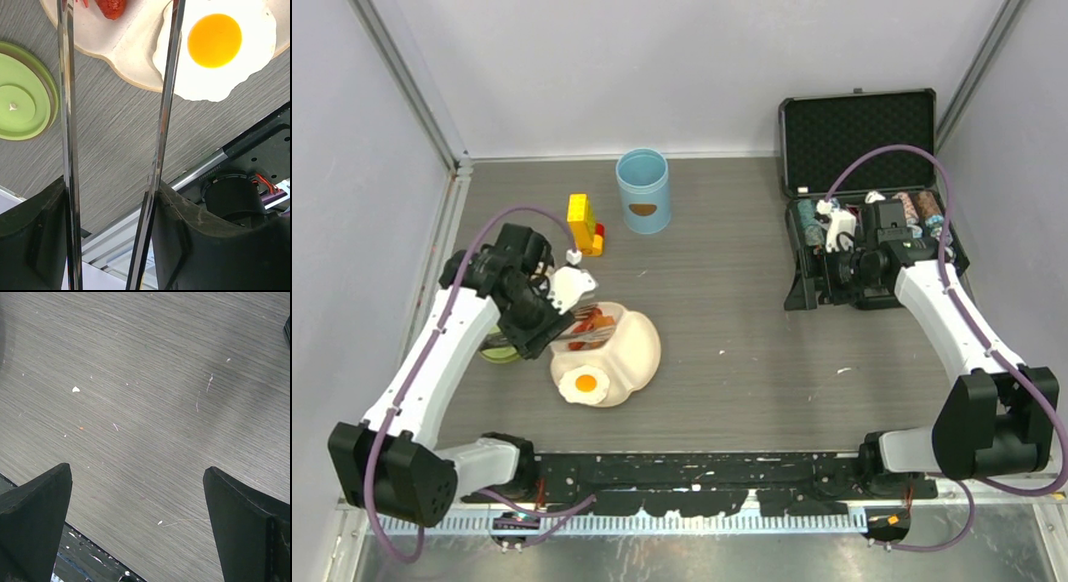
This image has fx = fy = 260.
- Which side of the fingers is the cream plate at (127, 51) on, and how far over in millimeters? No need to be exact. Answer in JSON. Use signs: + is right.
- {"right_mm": 13}
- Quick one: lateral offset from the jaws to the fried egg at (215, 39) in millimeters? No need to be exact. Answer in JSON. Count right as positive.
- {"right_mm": 80}
